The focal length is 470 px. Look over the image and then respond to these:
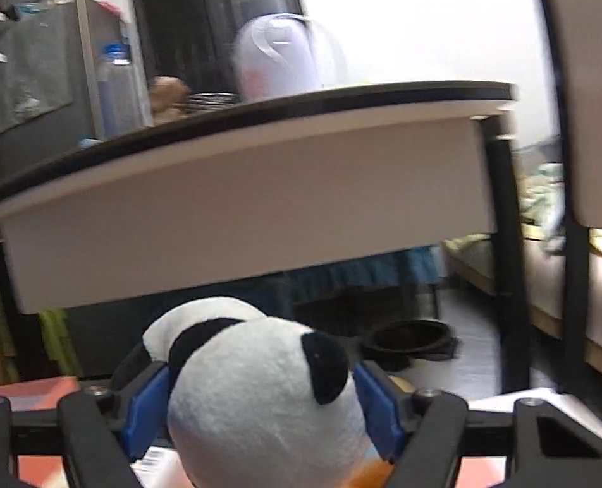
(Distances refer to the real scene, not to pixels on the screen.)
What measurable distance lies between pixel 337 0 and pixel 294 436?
8.096 ft

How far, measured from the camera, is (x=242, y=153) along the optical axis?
541 mm

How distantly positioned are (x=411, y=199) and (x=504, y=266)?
159 millimetres

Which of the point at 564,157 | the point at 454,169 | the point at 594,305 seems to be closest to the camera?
the point at 564,157

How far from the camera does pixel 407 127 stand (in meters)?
0.541

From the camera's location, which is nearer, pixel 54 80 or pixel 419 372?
pixel 419 372

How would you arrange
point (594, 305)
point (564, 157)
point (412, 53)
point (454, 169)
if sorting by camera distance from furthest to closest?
point (412, 53)
point (594, 305)
point (454, 169)
point (564, 157)

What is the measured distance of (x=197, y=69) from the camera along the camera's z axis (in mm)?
2362

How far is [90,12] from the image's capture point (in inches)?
68.68

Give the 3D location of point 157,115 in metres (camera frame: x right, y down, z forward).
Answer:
(-0.196, -0.180, 0.618)

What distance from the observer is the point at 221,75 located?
93.21 inches

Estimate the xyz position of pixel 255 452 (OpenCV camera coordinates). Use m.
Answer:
(-0.011, 0.055, 0.115)

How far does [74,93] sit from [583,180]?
6.152 feet

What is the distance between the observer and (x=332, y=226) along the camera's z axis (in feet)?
1.858

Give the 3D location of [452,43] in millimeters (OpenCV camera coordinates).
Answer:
(791, -1028, 2192)

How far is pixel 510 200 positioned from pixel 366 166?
0.656ft

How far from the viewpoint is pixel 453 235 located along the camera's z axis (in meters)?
0.577

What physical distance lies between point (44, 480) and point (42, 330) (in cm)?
42.1

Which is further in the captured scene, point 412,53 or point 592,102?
point 412,53

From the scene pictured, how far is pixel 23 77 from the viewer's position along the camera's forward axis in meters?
1.718

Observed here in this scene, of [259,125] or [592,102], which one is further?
[259,125]

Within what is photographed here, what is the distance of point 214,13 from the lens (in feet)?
7.586

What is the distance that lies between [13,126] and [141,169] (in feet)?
5.682
